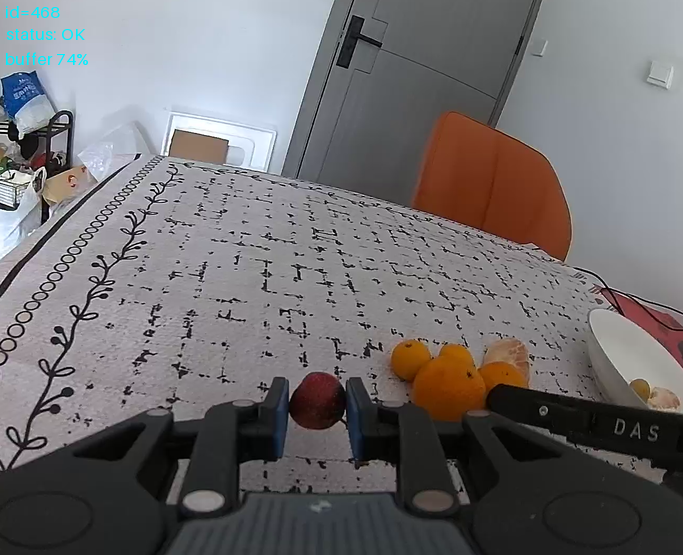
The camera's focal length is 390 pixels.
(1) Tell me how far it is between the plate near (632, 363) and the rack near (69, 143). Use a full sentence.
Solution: The actual distance between the plate near (632, 363) and the rack near (69, 143) is close to 1965 millimetres.
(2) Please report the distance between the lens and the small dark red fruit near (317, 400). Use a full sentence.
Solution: Relative to the camera, the small dark red fruit near (317, 400) sits at a depth of 131 millimetres.
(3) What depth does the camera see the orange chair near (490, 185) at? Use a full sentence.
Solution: The depth of the orange chair near (490, 185) is 828 millimetres.
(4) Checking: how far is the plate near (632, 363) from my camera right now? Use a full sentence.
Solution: The distance from the camera to the plate near (632, 363) comes out to 349 millimetres.
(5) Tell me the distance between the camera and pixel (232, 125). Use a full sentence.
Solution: Looking through the camera, pixel (232, 125) is about 1500 millimetres away.
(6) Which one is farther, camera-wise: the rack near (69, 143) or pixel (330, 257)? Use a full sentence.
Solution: In terms of distance to the camera, between the rack near (69, 143) and pixel (330, 257) the larger belongs to the rack near (69, 143).
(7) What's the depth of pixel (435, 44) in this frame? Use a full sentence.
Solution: Relative to the camera, pixel (435, 44) sits at a depth of 1440 millimetres.
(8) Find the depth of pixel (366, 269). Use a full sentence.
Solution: Pixel (366, 269) has a depth from the camera of 332 millimetres.
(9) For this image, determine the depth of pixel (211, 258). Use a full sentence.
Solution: In camera coordinates, pixel (211, 258) has a depth of 275 millimetres.
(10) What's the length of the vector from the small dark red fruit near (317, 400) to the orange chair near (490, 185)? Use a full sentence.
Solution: The distance separating the small dark red fruit near (317, 400) and the orange chair near (490, 185) is roughly 819 millimetres.
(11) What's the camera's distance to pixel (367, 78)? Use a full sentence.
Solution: The distance from the camera to pixel (367, 78) is 1489 millimetres.
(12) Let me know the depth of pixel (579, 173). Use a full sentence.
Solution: The z-distance from the camera to pixel (579, 173) is 1158 millimetres.
